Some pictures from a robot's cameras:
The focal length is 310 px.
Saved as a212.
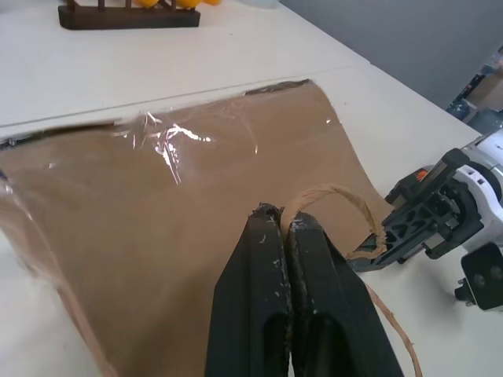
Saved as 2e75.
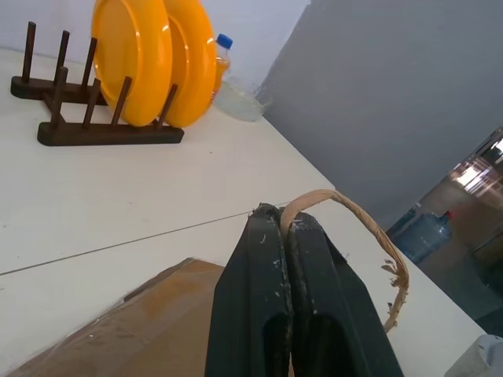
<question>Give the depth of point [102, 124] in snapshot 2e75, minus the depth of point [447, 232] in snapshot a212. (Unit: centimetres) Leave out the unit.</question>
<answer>18.7</answer>
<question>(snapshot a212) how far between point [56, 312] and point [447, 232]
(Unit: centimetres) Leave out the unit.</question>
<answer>24.5</answer>
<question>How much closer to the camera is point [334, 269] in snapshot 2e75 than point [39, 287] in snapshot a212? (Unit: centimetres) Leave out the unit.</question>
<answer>8.8</answer>
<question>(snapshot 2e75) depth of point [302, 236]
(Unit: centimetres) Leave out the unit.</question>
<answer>7.6</answer>
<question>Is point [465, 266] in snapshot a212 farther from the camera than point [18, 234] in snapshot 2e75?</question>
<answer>No</answer>
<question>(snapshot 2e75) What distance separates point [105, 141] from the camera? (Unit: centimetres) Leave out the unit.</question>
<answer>40.1</answer>
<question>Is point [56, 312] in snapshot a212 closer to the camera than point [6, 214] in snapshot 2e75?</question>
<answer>Yes</answer>
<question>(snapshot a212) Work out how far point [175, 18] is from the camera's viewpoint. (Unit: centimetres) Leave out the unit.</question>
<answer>44.9</answer>
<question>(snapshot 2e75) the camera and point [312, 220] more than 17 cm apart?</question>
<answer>No</answer>
